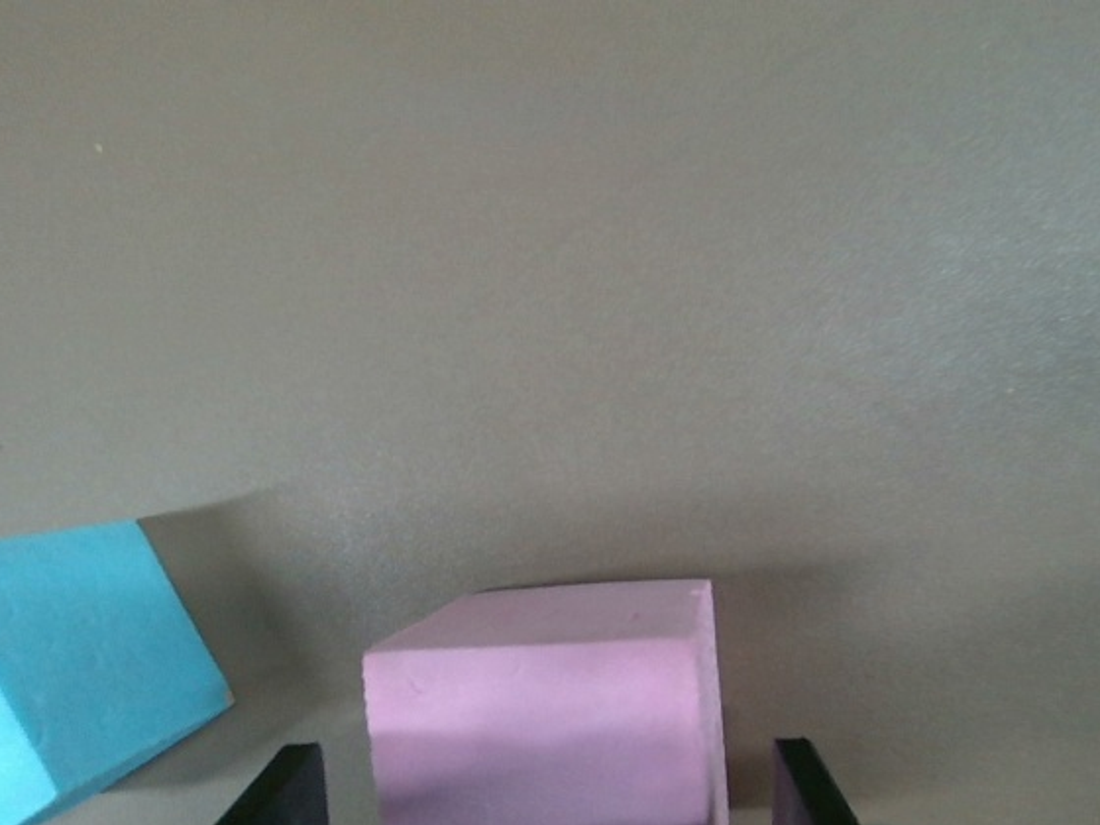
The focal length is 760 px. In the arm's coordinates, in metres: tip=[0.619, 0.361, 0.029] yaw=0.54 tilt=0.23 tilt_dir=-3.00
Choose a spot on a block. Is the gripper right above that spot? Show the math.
Block: at (93, 672)
Where the gripper would land: (551, 751)
Gap right in the picture ≈ -0.114 m
Gap up in the picture ≈ 0.012 m
Picture right, in the arm's axes = (cos(yaw), sin(yaw)) = (cos(0.54), sin(0.54)) = (0.858, 0.514)
Picture up, in the arm's axes = (-sin(yaw), cos(yaw)) = (-0.514, 0.858)
Move = gap right × picture right + gap up × picture up = -0.114 × (0.858, 0.514) + 0.012 × (-0.514, 0.858) = (-0.104, -0.048) m
Goal = tip + move = (0.619, 0.361) + (-0.104, -0.048) = (0.515, 0.313) m
Length of the move = √((-0.104)² + (-0.048)²) = 0.115 m
Lined up (within 0.02 m)? 0.115 ≥ 0.02, so no
